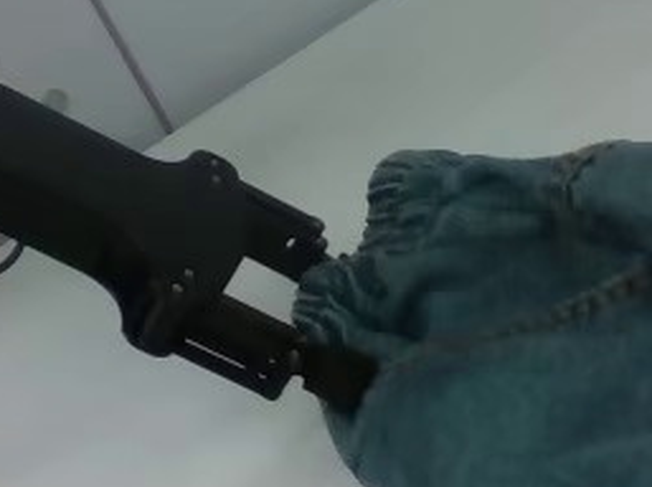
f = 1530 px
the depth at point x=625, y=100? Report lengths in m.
0.637 metres
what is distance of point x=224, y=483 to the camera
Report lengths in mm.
534 millimetres
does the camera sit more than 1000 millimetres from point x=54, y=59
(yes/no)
No
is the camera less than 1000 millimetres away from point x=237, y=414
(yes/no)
Yes
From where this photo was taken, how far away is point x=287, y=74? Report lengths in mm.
860 millimetres
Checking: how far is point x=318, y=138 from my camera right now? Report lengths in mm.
763 millimetres
